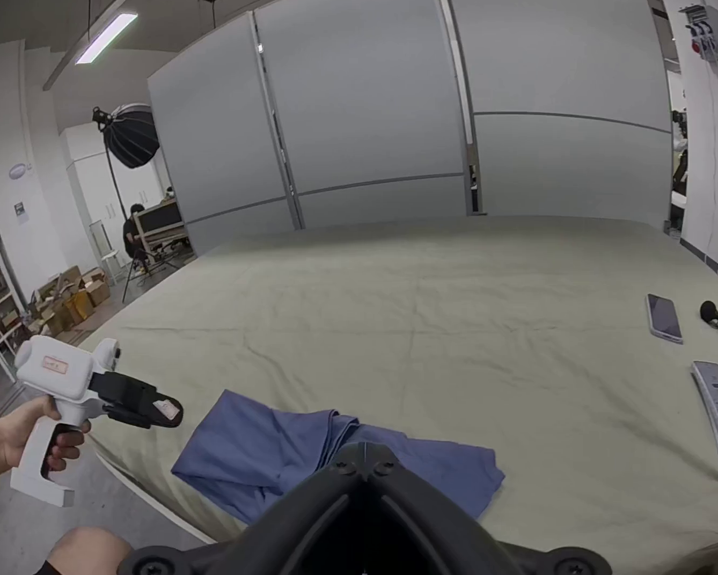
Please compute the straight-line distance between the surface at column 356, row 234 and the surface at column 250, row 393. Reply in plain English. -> My estimate is 773 mm.
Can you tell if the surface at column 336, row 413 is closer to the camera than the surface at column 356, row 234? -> yes
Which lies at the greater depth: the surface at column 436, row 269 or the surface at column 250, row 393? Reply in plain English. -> The surface at column 436, row 269 lies farther out.
